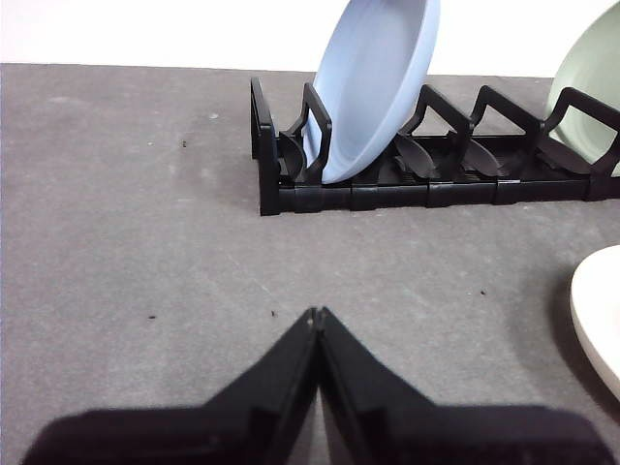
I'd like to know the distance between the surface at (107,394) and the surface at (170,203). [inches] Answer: 7.2 in
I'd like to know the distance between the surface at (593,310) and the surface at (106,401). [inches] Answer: 11.3 in
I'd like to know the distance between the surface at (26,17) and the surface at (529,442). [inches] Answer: 30.4 in
